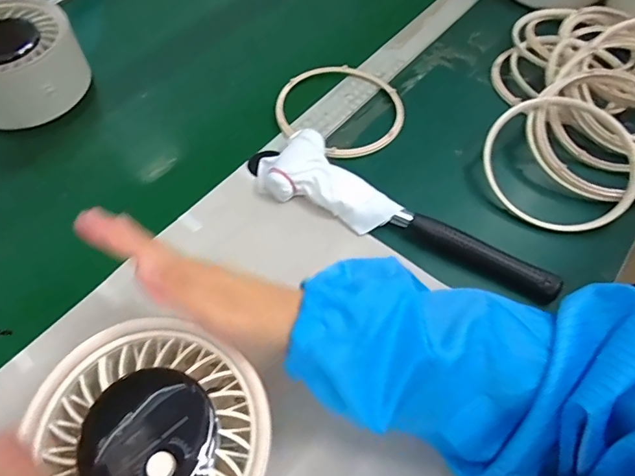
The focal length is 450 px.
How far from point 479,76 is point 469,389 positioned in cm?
40.6

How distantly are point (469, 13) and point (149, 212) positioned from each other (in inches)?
29.51

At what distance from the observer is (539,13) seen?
1.917ft

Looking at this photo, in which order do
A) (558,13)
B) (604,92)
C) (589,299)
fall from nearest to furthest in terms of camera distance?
(589,299) < (604,92) < (558,13)

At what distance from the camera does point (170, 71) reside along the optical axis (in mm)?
953

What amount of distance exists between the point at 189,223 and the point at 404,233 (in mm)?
198

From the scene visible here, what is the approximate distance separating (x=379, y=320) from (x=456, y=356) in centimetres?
4.7

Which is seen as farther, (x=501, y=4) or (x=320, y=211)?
(x=501, y=4)

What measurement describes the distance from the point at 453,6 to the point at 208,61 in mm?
547

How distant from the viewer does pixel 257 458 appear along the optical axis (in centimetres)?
25.1

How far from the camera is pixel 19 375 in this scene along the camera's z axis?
0.32m

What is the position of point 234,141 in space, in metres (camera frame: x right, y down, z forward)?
(-0.197, -0.226, 1.040)

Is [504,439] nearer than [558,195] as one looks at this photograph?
Yes

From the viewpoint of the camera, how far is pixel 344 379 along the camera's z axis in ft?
0.78

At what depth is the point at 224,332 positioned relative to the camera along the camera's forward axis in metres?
0.24

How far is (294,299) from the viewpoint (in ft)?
0.84

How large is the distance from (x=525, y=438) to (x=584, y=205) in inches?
10.12

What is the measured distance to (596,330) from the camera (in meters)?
0.27

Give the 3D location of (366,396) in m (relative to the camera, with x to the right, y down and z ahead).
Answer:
(0.025, 0.084, 0.239)

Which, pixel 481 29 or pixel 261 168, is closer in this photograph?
pixel 261 168

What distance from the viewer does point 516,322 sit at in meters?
0.28

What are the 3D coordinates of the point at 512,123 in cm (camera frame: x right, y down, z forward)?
(20.0, -11.8, 47.5)

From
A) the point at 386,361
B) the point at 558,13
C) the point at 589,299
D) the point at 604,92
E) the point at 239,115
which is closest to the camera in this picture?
the point at 386,361
